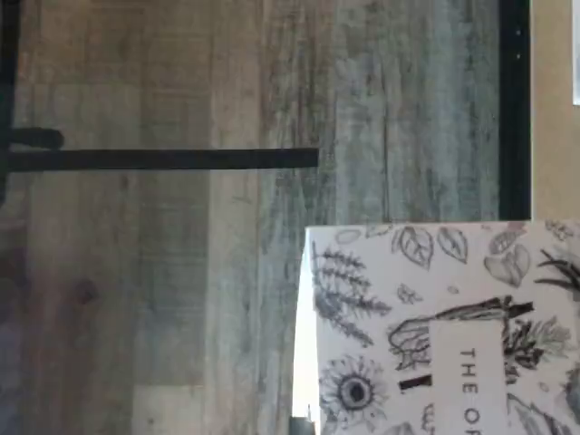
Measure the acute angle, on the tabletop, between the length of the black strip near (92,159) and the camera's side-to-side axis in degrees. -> 1 degree
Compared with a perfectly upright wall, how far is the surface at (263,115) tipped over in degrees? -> 90 degrees
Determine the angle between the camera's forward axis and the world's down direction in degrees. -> 6 degrees
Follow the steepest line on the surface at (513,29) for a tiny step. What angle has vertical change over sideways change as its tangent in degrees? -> 88 degrees
